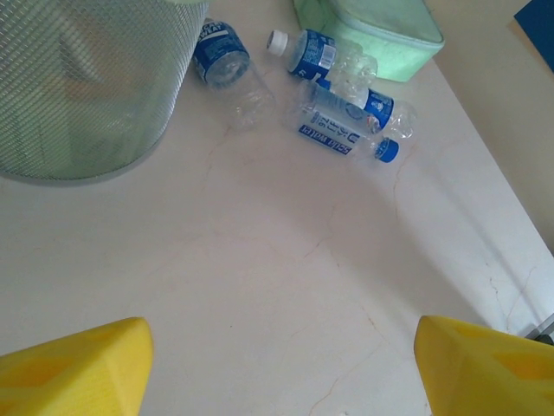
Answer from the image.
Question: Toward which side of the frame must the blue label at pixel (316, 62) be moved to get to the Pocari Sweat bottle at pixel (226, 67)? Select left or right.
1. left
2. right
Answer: 1.

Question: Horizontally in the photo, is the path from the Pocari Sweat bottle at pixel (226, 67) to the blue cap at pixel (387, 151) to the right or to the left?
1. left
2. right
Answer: 2.

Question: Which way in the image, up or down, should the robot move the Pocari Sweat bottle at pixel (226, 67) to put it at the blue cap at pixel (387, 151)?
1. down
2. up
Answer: 1.

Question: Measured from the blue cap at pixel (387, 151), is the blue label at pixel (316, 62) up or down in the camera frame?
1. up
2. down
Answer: 1.

